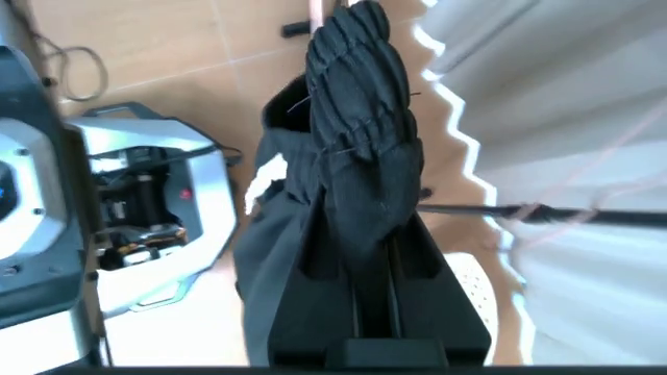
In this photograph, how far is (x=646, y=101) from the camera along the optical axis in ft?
2.364

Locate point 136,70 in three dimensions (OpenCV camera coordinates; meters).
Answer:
(-0.711, -0.443, 1.231)

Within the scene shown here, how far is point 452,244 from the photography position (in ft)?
4.595

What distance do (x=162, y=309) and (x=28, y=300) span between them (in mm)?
973

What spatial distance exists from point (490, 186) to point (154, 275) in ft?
4.281

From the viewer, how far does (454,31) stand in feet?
4.186

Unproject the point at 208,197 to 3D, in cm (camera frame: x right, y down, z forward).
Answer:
(-35.8, 2.3, 100.9)

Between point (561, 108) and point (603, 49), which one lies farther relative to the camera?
point (561, 108)

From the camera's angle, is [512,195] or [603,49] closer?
[603,49]

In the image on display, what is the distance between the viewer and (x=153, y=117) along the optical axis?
101.5cm

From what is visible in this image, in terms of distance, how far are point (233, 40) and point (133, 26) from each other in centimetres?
36.5

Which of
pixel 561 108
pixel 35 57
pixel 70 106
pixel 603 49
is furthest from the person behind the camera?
pixel 70 106

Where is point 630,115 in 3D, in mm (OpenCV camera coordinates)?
(702, -174, 759)

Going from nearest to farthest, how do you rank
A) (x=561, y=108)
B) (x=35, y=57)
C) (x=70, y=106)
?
(x=35, y=57)
(x=561, y=108)
(x=70, y=106)

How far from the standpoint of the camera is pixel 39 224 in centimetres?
35.5

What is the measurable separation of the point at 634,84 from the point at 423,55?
794mm

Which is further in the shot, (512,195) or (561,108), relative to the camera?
(512,195)

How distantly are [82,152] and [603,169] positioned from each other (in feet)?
3.762

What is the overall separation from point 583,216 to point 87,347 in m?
0.609

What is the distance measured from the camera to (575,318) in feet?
3.671

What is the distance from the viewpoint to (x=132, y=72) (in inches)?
48.40

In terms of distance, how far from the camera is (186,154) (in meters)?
0.993

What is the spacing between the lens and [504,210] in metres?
0.593
